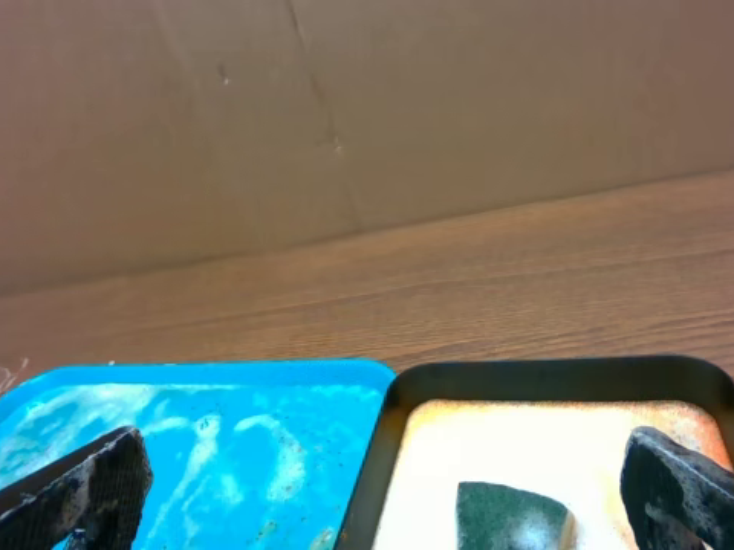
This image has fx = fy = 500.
- Quick check: how far is the cardboard wall seen at (x=357, y=106) from pixel (x=402, y=517)?
[A] 20.6 centimeters [B] 4.4 centimeters [C] 44.4 centimeters [D] 9.6 centimeters
- [C]
- Quick check: how far is pixel (x=565, y=258) from pixel (x=269, y=321)?
[A] 128.3 centimeters [B] 78.9 centimeters [C] 29.8 centimeters [D] 48.5 centimeters
- [C]
- Quick check: how far is pixel (x=49, y=34) from pixel (x=370, y=213)?
[A] 43.0 centimeters [B] 63.4 centimeters
- [A]
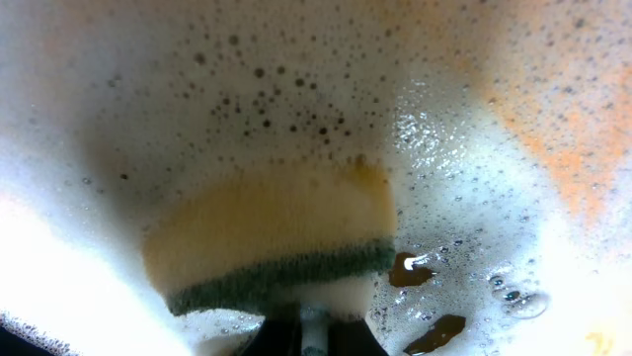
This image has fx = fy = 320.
- Quick check: how far is pixel (x=286, y=218) from pixel (x=305, y=321)?
[A] 0.3 centimeters [B] 2.3 centimeters [C] 0.6 centimeters [D] 1.2 centimeters
- [B]
- Quick check: how far is pixel (x=310, y=208) from pixel (x=288, y=322)?
[A] 4.7 centimeters [B] 2.4 centimeters [C] 9.2 centimeters
- [B]
